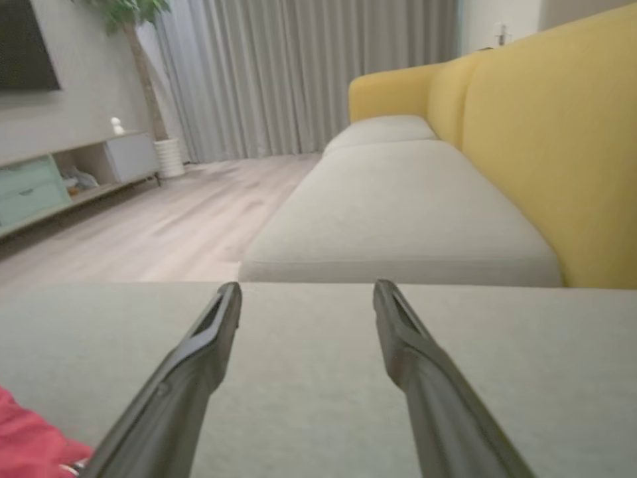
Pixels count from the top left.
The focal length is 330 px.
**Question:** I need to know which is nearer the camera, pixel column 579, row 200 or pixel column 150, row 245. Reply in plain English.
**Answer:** Should be pixel column 579, row 200.

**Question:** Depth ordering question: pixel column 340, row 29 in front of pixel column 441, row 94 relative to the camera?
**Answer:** Nope

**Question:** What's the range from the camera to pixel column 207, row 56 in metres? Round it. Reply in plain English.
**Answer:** The depth is 3.5 m.

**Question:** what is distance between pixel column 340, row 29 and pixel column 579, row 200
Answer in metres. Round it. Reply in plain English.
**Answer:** Best guess: 3.3 m.

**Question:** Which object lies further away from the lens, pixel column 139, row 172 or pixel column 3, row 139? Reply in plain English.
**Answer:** pixel column 139, row 172

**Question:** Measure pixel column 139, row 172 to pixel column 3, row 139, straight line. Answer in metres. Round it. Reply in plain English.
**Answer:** I'd say 0.9 m.

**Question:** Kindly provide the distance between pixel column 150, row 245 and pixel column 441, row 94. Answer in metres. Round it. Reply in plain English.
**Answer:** Just about 1.7 m.

